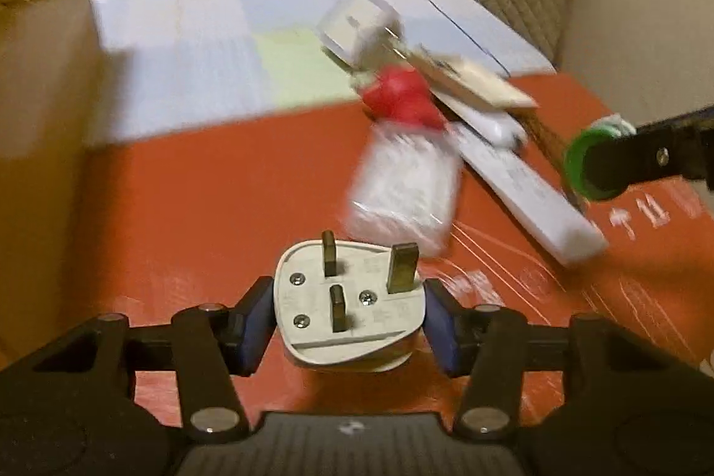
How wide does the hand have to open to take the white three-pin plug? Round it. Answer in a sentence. It measures about 5 cm.
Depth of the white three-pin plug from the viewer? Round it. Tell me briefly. Somewhere near 14 cm.
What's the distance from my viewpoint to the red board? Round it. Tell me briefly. Roughly 28 cm from the viewpoint.
